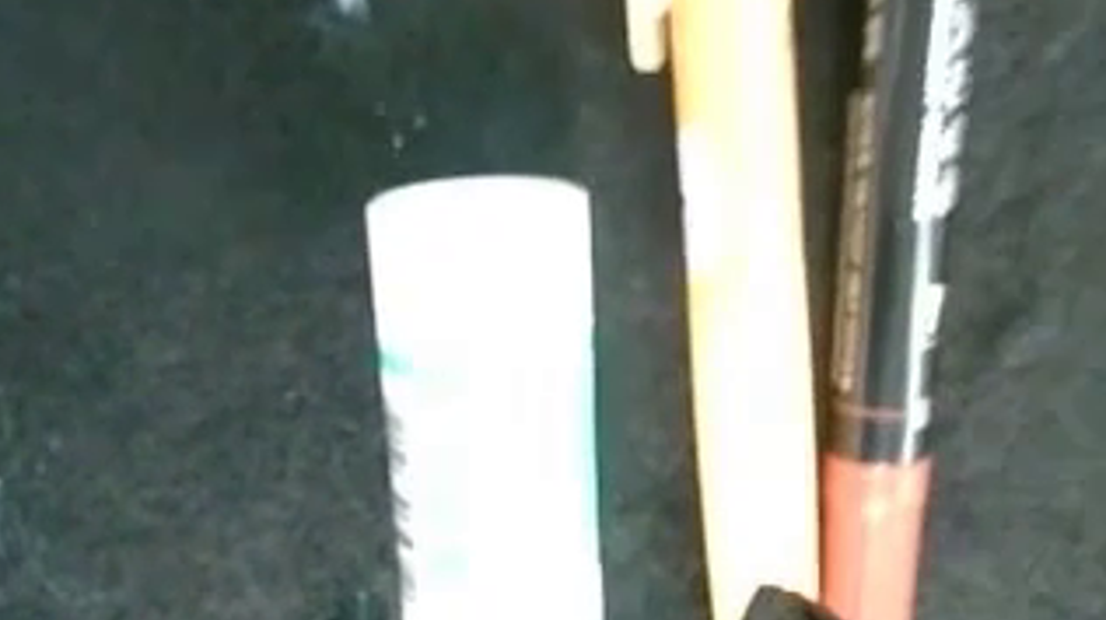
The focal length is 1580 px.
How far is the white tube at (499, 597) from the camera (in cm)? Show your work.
Real span ≈ 1.9 cm
Edges: (400, 601), (599, 593)
Span in the image = √((599 - 400)² + (601 - 593)²) = 199 px
Distance from the camera = focal length · real span / span in the image = 1580 · 1.9 / 199 = 15.1 cm
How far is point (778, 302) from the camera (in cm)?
16.1
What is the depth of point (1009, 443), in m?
0.175
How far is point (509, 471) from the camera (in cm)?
14.2
